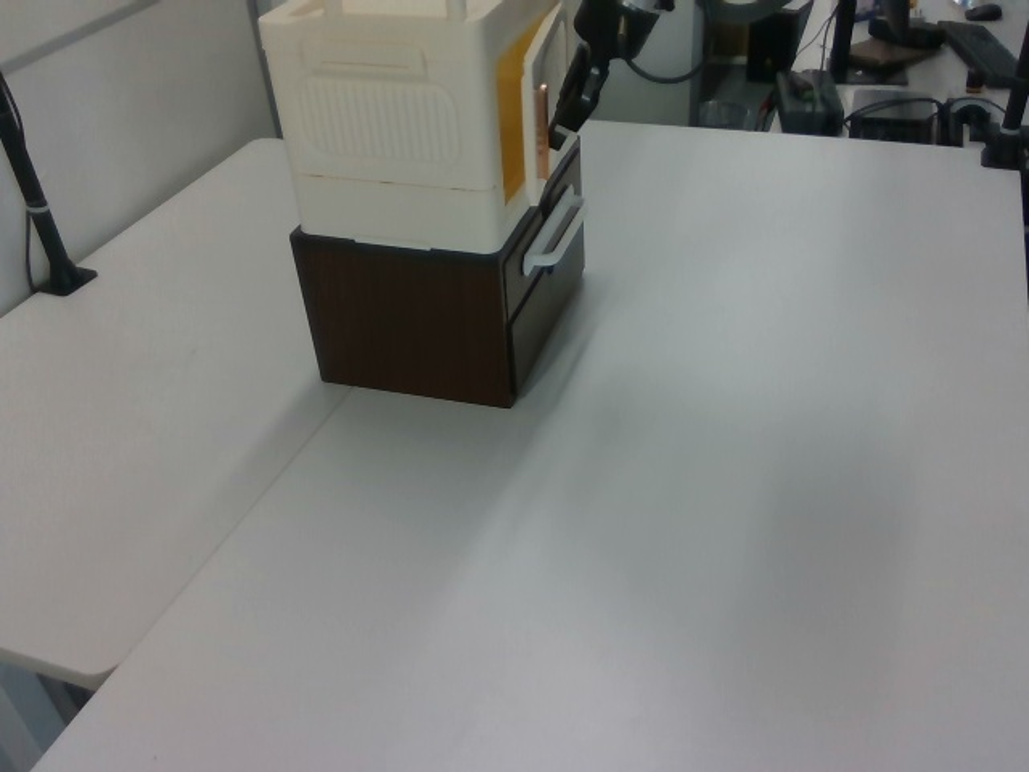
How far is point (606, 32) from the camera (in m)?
0.961
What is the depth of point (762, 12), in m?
0.828
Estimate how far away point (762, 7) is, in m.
0.823
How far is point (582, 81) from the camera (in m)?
0.998
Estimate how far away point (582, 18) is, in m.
0.972
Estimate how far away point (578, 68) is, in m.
1.006
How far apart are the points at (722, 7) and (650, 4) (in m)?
0.122
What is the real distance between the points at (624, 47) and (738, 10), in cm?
16.7
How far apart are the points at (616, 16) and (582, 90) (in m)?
0.076
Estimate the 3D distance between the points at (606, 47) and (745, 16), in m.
0.172
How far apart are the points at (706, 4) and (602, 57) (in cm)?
15.6
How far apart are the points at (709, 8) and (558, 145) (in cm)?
26.2
